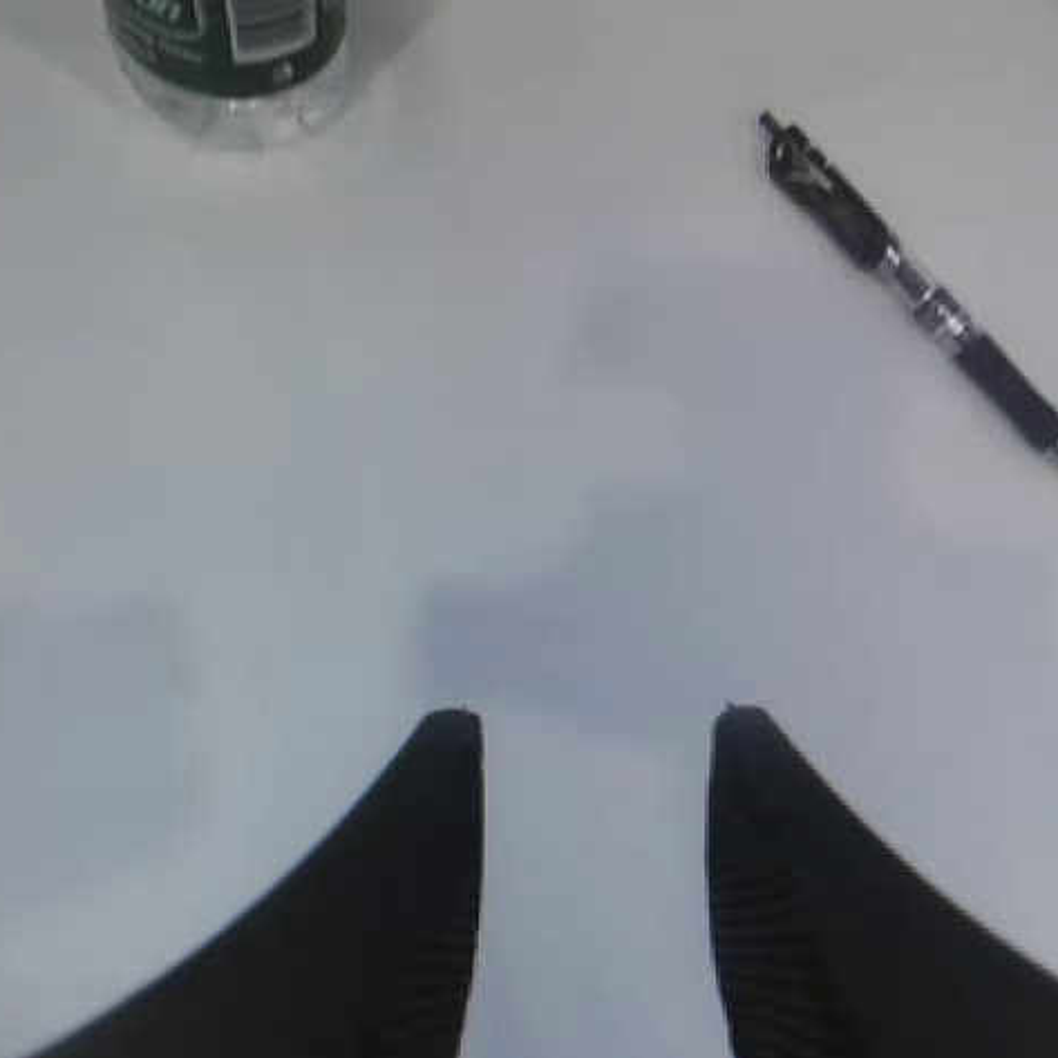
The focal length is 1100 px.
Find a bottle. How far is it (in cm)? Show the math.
Pixel: (242, 72)
Edge pixels: (126, 74), (341, 74)
Apparent size = 341 - 126 = 215 px
True size ≈ 5.3 cm
Distance = focal length · true size / apparent size = 1100 · 5.3 / 215 = 27.1 cm
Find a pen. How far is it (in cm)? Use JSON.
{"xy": [797, 166], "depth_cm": 32.8}
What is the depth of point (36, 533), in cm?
26.0
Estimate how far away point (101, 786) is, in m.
0.247
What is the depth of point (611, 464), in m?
0.295
